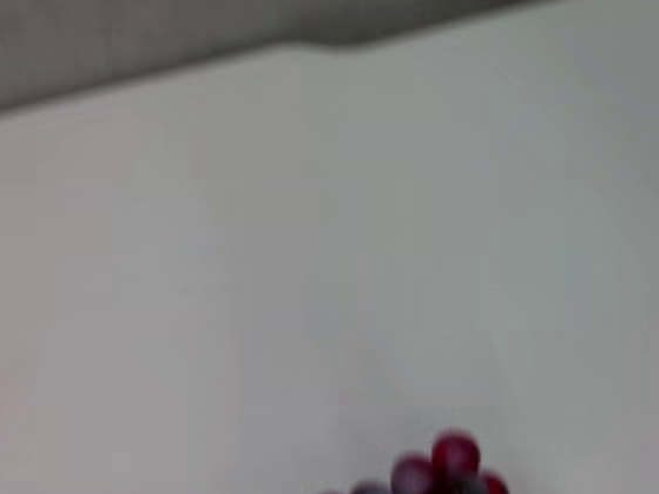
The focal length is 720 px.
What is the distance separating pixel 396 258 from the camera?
1.266 ft

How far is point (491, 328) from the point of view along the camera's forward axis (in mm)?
356

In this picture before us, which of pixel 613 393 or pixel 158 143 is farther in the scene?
pixel 158 143

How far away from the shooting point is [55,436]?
34.9cm

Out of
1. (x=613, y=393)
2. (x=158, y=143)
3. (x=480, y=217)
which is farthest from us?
(x=158, y=143)

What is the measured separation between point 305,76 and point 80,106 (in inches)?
6.09

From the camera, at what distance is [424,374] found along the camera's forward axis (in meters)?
0.34

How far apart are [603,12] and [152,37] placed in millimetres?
302

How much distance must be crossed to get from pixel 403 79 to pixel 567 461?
0.846 ft

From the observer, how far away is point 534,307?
0.36 meters

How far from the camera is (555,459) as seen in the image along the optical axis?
315 mm

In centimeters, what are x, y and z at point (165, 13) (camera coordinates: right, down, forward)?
(-10.8, -15.4, 47.5)

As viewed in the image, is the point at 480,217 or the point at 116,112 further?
the point at 116,112

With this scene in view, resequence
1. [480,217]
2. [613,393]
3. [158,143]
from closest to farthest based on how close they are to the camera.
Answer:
1. [613,393]
2. [480,217]
3. [158,143]

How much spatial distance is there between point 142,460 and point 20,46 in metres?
0.29

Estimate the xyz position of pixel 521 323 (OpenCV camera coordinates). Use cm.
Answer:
(9.5, 3.8, 35.5)

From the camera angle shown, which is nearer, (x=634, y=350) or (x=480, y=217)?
(x=634, y=350)

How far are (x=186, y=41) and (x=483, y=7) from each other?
215 millimetres

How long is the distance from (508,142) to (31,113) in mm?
318

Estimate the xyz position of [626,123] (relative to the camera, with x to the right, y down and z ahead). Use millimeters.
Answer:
(174, -73, 423)

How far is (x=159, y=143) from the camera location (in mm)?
459

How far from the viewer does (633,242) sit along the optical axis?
375mm

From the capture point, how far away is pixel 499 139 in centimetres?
42.6
